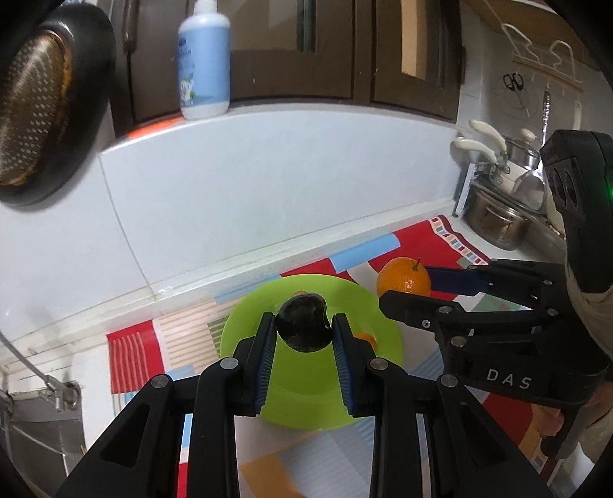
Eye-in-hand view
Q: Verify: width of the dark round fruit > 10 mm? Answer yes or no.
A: yes
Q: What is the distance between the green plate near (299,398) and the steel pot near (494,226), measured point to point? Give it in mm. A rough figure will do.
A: The straight-line distance between the green plate and the steel pot is 574 mm.
